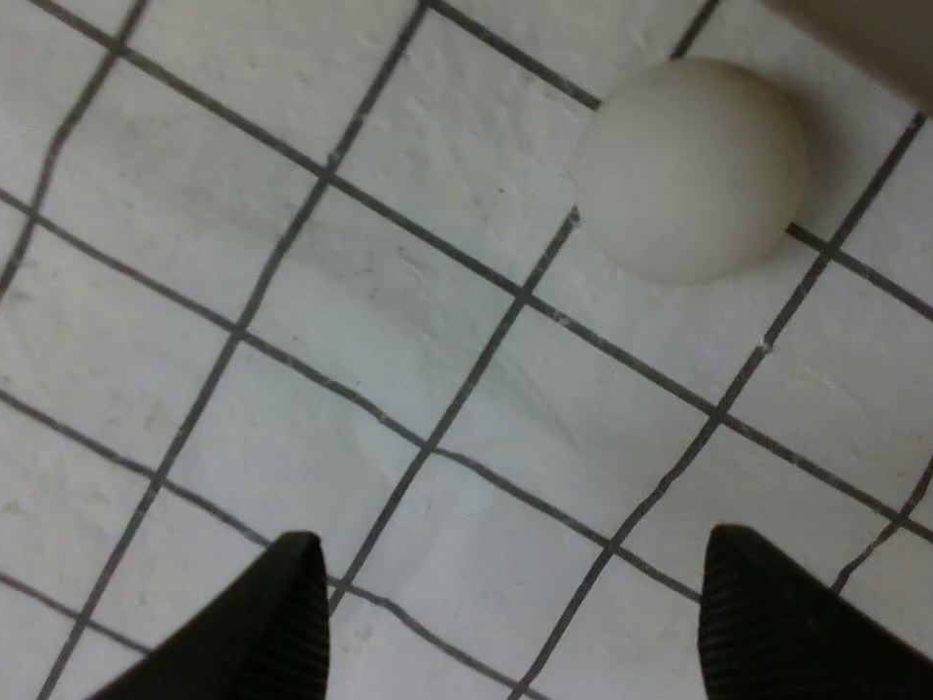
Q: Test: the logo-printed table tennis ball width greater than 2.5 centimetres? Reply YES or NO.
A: YES.
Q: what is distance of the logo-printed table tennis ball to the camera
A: 14.3 centimetres.
